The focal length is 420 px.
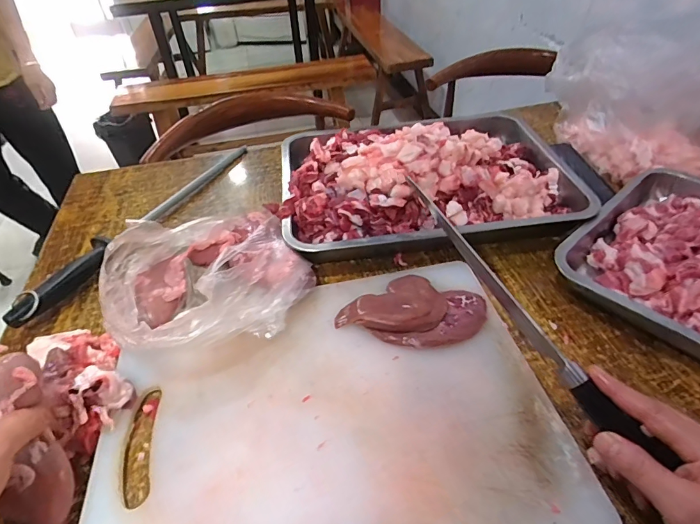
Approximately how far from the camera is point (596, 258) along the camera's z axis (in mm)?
487

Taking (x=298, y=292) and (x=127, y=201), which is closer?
(x=298, y=292)

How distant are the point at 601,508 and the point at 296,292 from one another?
312mm

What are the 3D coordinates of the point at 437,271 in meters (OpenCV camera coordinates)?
(0.103, 0.011, 0.489)

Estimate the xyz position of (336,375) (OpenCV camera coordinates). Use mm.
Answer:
(-13, 108, 397)

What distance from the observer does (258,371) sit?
1.316 feet

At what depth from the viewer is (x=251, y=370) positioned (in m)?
0.401

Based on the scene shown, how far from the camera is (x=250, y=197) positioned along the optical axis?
0.633m

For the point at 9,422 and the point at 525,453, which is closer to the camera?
the point at 9,422

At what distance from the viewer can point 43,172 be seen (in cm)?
140.6

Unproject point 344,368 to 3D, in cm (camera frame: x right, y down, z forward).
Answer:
(-0.5, 10.3, 40.2)

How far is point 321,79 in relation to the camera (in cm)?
177.9

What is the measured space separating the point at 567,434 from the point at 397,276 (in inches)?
9.01

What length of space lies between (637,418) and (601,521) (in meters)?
0.079

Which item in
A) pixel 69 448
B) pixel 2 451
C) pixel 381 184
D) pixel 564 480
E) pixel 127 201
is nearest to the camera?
pixel 2 451

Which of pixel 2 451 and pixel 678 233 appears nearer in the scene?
pixel 2 451

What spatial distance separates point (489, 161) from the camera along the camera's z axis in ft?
1.830

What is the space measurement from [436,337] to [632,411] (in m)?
0.167

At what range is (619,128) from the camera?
23.59 inches

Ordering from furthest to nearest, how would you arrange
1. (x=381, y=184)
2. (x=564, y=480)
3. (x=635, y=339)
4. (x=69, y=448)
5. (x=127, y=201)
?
(x=127, y=201) > (x=381, y=184) > (x=635, y=339) > (x=69, y=448) > (x=564, y=480)

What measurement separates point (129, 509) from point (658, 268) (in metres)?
0.535

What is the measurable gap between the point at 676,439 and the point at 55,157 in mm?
1682

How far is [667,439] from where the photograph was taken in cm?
28.1
